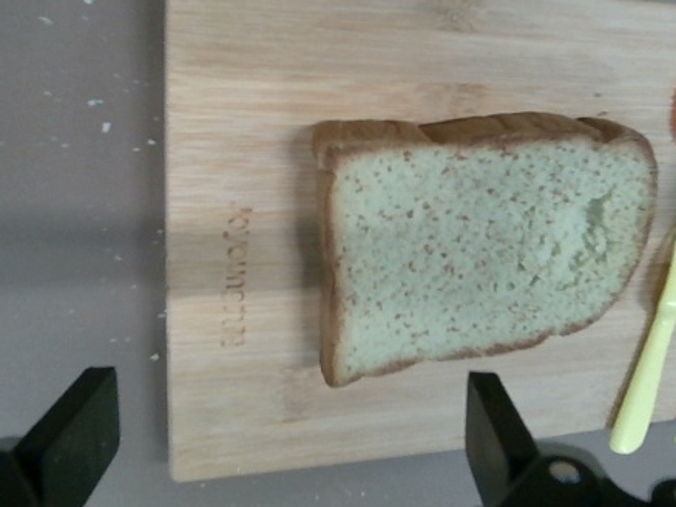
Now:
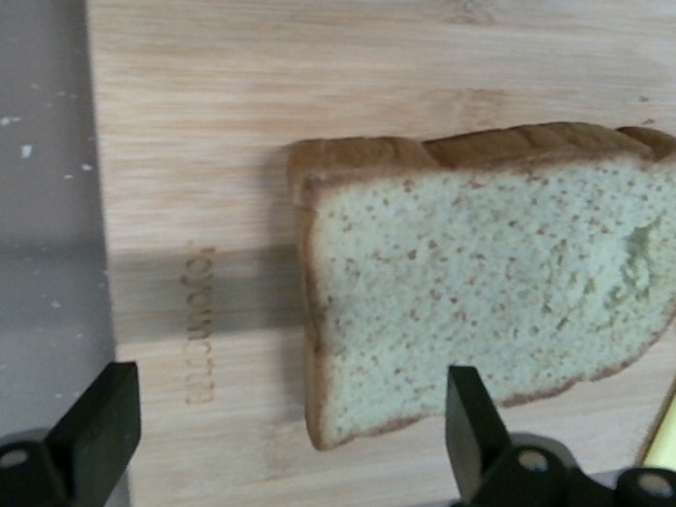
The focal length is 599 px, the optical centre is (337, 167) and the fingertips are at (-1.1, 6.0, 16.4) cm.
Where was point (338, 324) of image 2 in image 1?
[350, 272]
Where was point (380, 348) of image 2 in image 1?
[383, 295]
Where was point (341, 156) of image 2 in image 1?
[355, 132]
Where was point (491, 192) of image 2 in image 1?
[473, 164]
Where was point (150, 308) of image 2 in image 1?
[197, 258]
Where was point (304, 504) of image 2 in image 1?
[316, 447]
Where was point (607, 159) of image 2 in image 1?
[565, 140]
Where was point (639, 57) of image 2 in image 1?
[592, 61]
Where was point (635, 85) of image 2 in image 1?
[589, 83]
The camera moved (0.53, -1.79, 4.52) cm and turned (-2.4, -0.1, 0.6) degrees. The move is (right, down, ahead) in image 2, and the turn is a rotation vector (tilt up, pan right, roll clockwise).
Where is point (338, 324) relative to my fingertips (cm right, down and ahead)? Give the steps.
In image 1: (350, 272)
Lens distortion: small
Corrected for the turn = (350, 272) rotated by (2.4, 0.1, -0.6) degrees = (352, 246)
Parallax in y = 246 - 324 = -78 px
Pixels from centre = 246 - 167 = 79 px
Depth = (focal length * move down - pixels from centre * move ahead) / parallax = (599 * (-1.79) - 79 * 4.52) / (-78) = (-1072.21 - 357.08) / (-78) = -1429.29 / (-78) = 18.3 cm
Right of the camera = (x - centre x) * depth / focal length = (338 - 337) * 18.3 / 599 = 0.0 cm
Down from the camera = (y - centre y) * depth / focal length = (324 - 167) * 18.3 / 599 = 4.8 cm
From the fingertips = (right, down, depth) - fingertips = (0.0, 4.8, 18.3) - (-1.1, 6.0, 16.4) = (1.1, -1.2, 1.9) cm
Would the fingertips close on that exact spot? no
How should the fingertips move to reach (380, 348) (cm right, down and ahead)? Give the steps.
In image 1: (383, 295)
Lens distortion: small
Corrected for the turn = (383, 295) rotated by (2.4, 0.1, -0.6) degrees = (385, 269)
Parallax in y = 269 - 348 = -79 px
Pixels from centre = 269 - 167 = 102 px
Depth = (focal length * move down - pixels from centre * move ahead) / parallax = (599 * (-1.79) - 102 * 4.52) / (-79) = (-1072.21 - 461.04) / (-79) = -1533.25 / (-79) = 19.4 cm
Right of the camera = (x - centre x) * depth / focal length = (380 - 337) * 19.4 / 599 = 1.4 cm
Down from the camera = (y - centre y) * depth / focal length = (348 - 167) * 19.4 / 599 = 5.9 cm
From the fingertips = (right, down, depth) - fingertips = (1.4, 5.9, 19.4) - (-1.1, 6.0, 16.4) = (2.5, -0.1, 3.0) cm
Would the fingertips close on that exact spot? no
